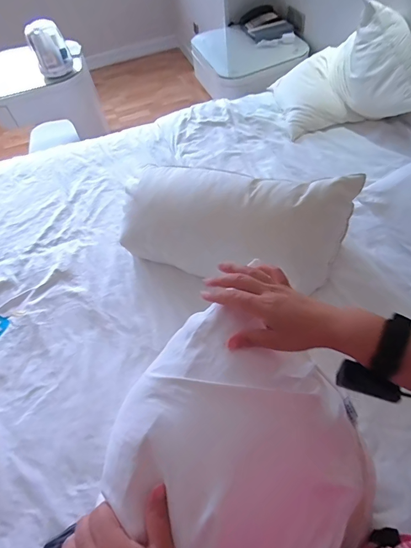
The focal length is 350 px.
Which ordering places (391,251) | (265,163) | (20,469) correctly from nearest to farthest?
(20,469)
(391,251)
(265,163)

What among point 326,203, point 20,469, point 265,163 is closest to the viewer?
point 20,469

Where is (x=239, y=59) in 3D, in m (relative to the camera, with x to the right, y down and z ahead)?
(0.202, -1.279, 2.081)

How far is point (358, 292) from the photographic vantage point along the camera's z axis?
1032mm

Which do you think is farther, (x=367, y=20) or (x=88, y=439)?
(x=367, y=20)

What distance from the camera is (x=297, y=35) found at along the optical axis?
1.988 metres

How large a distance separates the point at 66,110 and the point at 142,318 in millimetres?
1663

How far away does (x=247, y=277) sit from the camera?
1.456 ft

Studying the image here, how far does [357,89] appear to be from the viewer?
141.6 cm

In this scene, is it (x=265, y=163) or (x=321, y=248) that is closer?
(x=321, y=248)

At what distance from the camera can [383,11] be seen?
136.0 cm

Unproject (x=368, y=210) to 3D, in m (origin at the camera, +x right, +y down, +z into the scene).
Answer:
(0.546, -0.212, 1.155)

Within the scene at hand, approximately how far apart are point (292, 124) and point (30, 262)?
1207mm

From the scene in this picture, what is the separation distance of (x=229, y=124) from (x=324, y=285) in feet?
2.962

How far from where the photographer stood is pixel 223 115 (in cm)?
161.3

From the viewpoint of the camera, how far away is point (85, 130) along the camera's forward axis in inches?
89.08

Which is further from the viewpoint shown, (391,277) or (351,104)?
(351,104)

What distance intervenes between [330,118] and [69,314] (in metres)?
1.311

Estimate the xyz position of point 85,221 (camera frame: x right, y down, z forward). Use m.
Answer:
(-0.446, -0.198, 1.326)

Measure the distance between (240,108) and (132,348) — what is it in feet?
4.088

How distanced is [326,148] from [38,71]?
64.01 inches

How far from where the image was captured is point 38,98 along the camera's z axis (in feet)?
6.681

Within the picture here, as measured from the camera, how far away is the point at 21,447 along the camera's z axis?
34.64 inches
